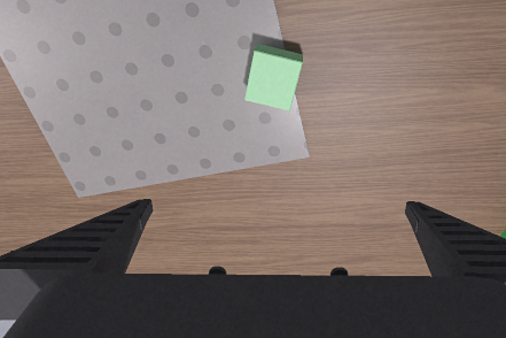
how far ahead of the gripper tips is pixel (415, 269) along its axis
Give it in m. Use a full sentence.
The axial distance from the jaws to pixel (415, 269) is 0.201 m.

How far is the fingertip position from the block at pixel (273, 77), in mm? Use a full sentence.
The distance from the fingertips to the block at pixel (273, 77) is 171 mm.

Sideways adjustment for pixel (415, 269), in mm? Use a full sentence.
The TCP must translate sideways to align with pixel (415, 269), by 156 mm to the right.

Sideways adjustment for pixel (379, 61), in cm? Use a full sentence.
The left/right gap between the gripper fingers and pixel (379, 61) measures 8.7 cm to the right.

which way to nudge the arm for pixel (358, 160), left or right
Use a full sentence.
To line up with pixel (358, 160), the gripper must shift right.

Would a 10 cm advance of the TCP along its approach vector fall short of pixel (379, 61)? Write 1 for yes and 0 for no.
1

